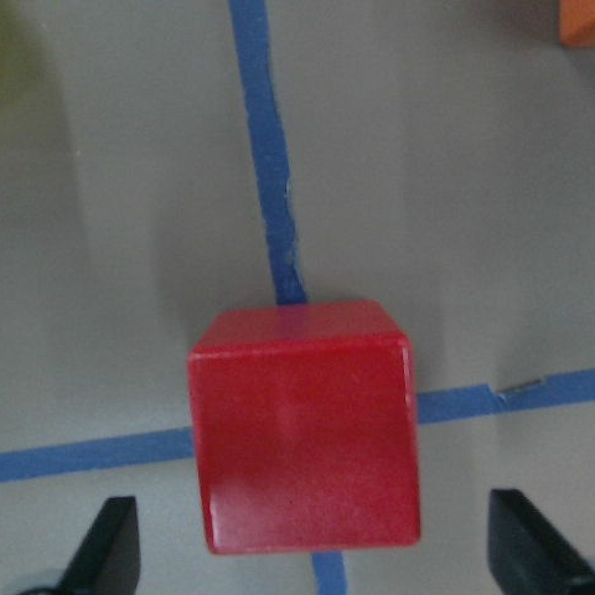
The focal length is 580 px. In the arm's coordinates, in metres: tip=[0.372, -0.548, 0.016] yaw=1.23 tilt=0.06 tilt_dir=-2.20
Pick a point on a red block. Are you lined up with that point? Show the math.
Red block: at (304, 396)
Where the gripper would land: (308, 505)
Error right in the image ≈ 0.000 m
Error up in the image ≈ 0.039 m
Image right, in the arm's axes = (cos(yaw), sin(yaw)) = (cos(1.23), sin(1.23)) = (0.334, 0.942)
Image up, in the arm's axes = (-sin(yaw), cos(yaw)) = (-0.942, 0.334)
Move = error right · image right + error up · image up = 0.000 · (0.334, 0.942) + 0.039 · (-0.942, 0.334) = (-0.037, 0.013) m
New position = tip + move = (0.372, -0.548) + (-0.037, 0.013) = (0.335, -0.535) m
Length of the move = √((-0.037)² + 0.013²) = 0.039 m
Lined up (within 0.02 m)? 0.039 ≥ 0.02, so no
